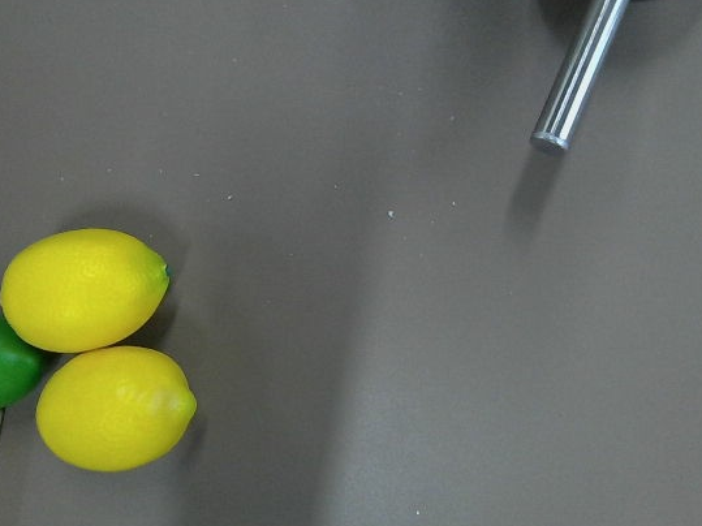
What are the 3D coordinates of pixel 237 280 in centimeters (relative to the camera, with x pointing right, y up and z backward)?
(-6.8, -1.1, -36.6)

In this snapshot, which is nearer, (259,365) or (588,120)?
(588,120)

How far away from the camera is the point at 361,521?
0.363 m

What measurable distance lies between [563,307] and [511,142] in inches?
3.95

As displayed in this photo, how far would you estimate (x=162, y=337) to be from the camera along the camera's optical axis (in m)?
0.373

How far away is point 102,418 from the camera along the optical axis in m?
0.314

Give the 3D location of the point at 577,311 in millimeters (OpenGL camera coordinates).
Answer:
(130, -28, -344)

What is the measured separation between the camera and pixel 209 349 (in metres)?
0.370

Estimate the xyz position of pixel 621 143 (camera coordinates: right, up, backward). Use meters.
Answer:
(0.155, 0.068, -0.338)

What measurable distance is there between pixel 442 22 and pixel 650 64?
12.1cm

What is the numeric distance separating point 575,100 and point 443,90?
85mm

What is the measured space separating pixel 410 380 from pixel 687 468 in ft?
0.535

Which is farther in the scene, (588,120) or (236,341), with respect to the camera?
(236,341)

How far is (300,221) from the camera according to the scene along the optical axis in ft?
1.184

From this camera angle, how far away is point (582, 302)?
0.344 m

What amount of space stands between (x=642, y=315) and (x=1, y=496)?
406 millimetres

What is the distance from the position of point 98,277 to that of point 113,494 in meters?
0.147

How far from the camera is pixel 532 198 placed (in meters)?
0.345

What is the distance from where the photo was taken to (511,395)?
13.78 inches

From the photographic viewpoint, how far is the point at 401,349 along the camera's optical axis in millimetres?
356
